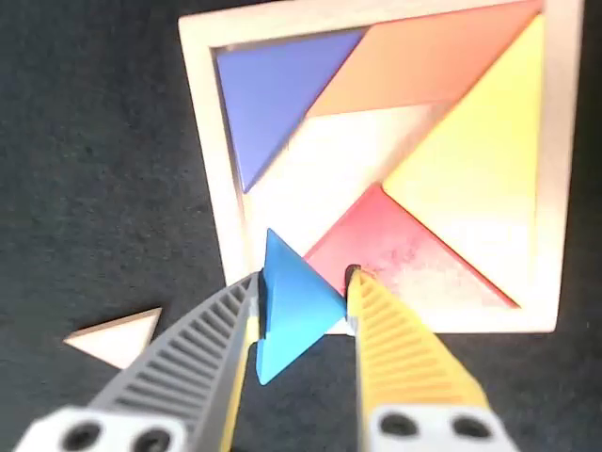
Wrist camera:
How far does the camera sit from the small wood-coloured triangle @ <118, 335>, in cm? 19.4 cm
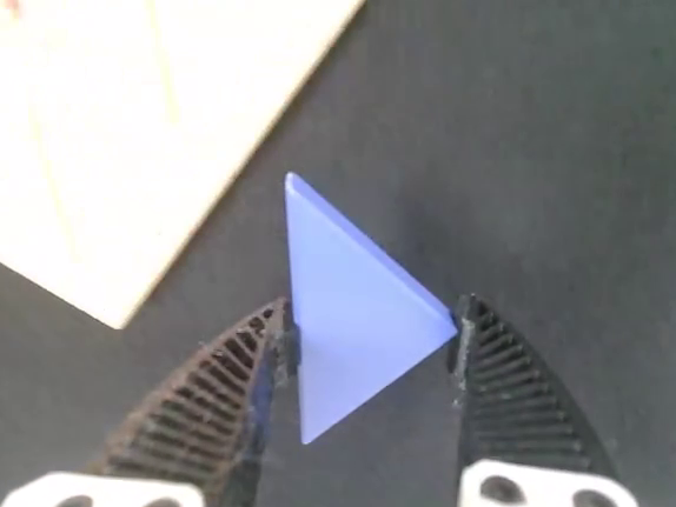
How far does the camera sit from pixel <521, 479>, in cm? 7.6 cm
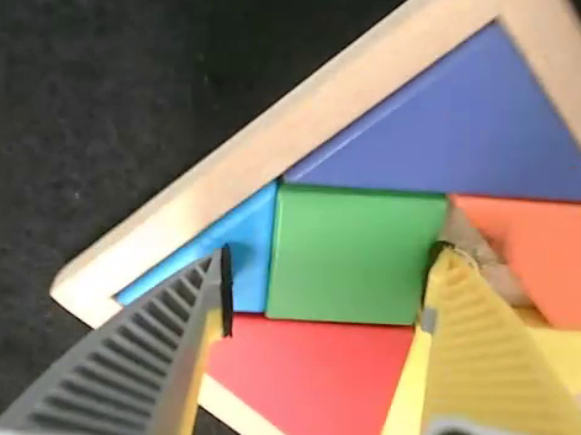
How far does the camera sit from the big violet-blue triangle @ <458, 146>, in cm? 11.3 cm
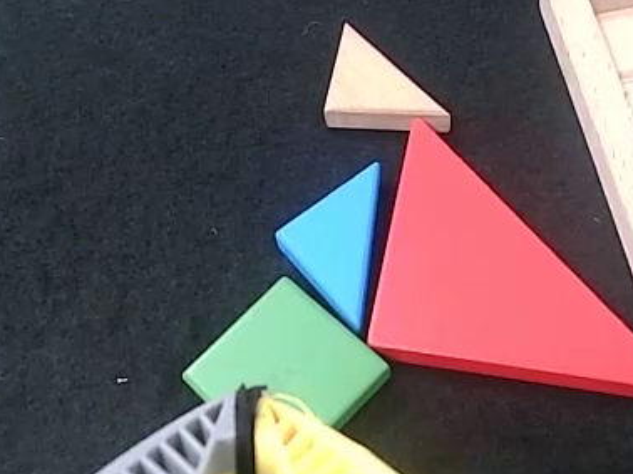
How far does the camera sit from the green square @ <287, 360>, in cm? 16.7 cm
